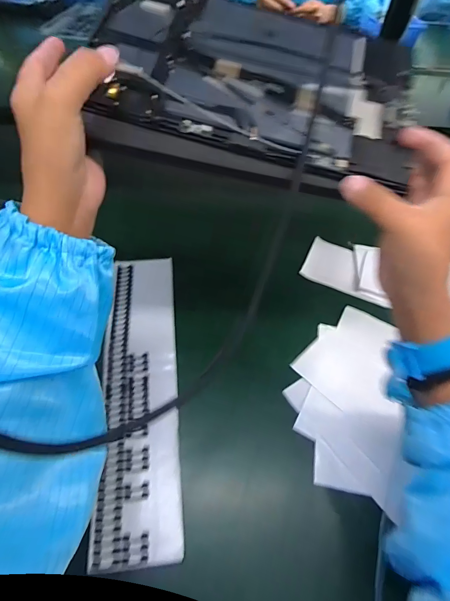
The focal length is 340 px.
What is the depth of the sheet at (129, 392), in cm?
34.0
